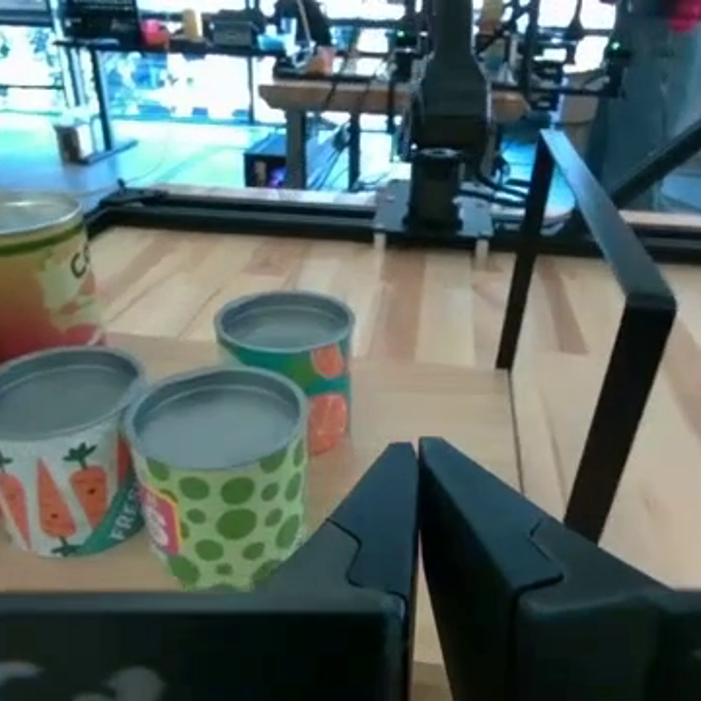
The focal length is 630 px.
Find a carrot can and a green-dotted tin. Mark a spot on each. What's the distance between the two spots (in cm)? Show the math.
Carrot can: at (43, 409), depth ~ 24.7 cm
Green-dotted tin: at (217, 419), depth ~ 24.3 cm
Offset across the image ~ 6.9 cm
Depth offset = 24.7 - 24.3 = 0.4 cm
Distance = sqrt(offset across the image**2 + depth offset**2) = sqrt(6.9**2 + 0.4**2) = 6.9 cm
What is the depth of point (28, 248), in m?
0.28
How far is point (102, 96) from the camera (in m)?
3.60
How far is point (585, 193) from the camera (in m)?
0.21
